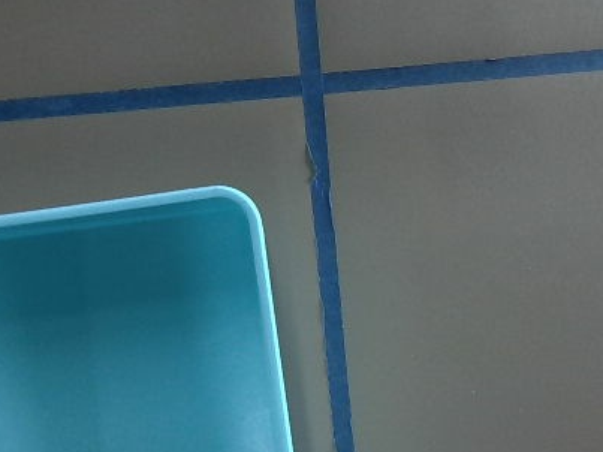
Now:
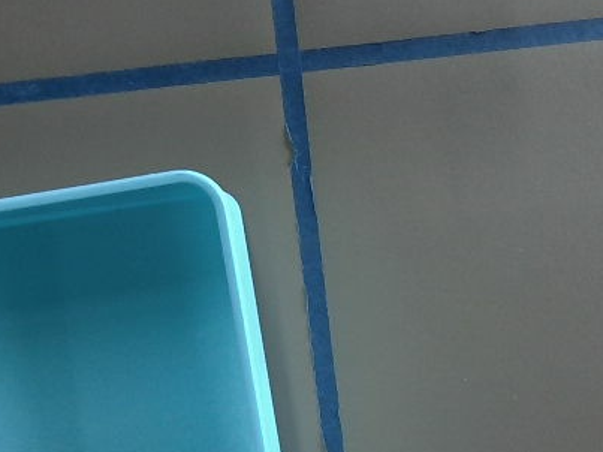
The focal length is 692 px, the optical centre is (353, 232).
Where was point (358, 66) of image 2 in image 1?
[377, 89]
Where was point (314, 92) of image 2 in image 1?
[335, 112]
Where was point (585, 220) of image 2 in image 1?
[591, 241]
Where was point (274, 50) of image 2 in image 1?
[297, 72]
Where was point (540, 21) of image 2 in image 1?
[552, 51]
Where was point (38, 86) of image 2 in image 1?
[71, 101]
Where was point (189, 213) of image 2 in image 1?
[219, 226]
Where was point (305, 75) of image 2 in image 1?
[327, 97]
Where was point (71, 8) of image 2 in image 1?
[105, 28]
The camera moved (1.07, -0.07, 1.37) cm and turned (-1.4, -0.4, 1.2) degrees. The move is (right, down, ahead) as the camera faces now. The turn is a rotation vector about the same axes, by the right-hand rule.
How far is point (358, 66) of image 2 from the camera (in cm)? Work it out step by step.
In image 1: (377, 89)
Lens distortion: small
Corrected for the turn = (377, 89) rotated by (1.4, 0.4, -1.2) degrees = (379, 71)
Disparity in x = 379 - 358 = 21 px
Pixels from centre = 379 - 353 = 26 px
Depth = (focal length * move right - pixels from centre * move ahead) / disparity = (692 * 1.07 - 26 * 1.37) / 21 = (740.44 - 35.62) / 21 = 704.82 / 21 = 33.6 cm
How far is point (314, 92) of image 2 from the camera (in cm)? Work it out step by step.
In image 1: (335, 112)
Lens distortion: small
Corrected for the turn = (335, 112) rotated by (1.4, 0.4, -1.2) degrees = (337, 95)
Disparity in x = 337 - 314 = 23 px
Pixels from centre = 337 - 353 = -16 px
Depth = (focal length * move right - pixels from centre * move ahead) / disparity = (692 * 1.07 - (-16) * 1.37) / 23 = (740.44 - (-21.92)) / 23 = 762.36 / 23 = 33.1 cm
